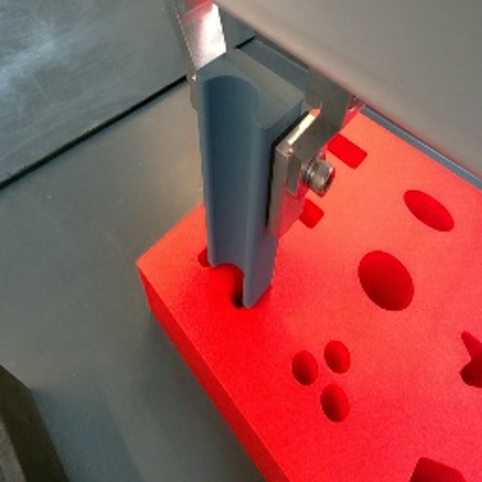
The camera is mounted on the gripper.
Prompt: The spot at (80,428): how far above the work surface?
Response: 0.0 cm

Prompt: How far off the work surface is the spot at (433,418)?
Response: 5.0 cm

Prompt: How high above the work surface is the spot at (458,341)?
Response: 5.0 cm

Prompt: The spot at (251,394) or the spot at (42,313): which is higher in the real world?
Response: the spot at (251,394)

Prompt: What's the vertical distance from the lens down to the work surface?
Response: 21.0 cm

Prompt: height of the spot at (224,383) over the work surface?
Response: 5.0 cm

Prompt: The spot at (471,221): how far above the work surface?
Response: 4.9 cm

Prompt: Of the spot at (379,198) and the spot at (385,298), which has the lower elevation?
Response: the spot at (385,298)

